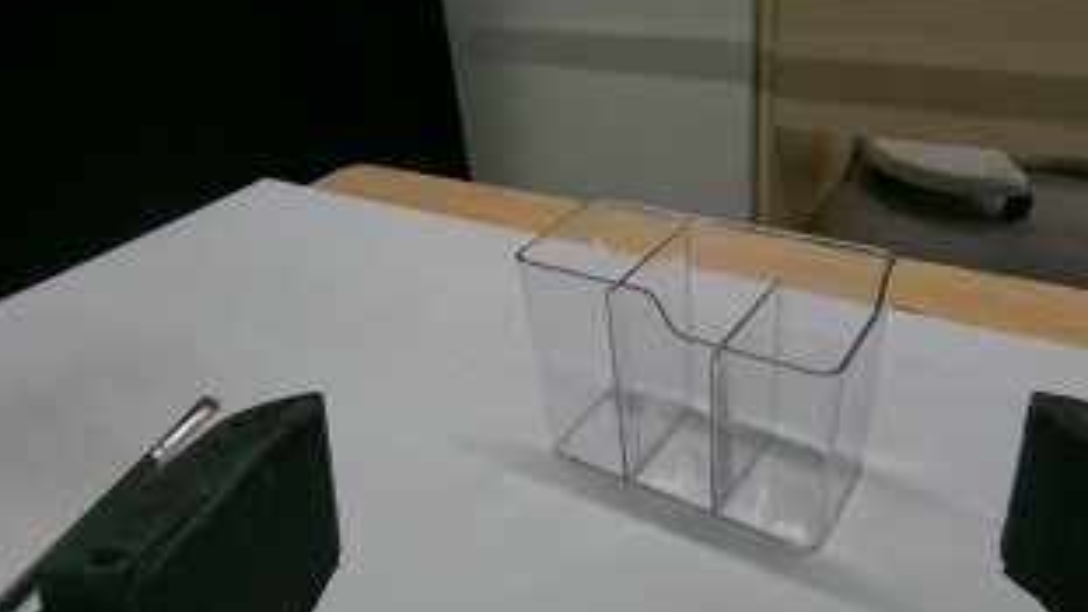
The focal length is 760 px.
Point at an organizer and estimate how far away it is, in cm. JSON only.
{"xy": [708, 319], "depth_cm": 31.8}
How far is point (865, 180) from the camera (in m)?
1.96
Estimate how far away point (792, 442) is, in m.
0.26
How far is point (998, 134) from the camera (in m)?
1.30
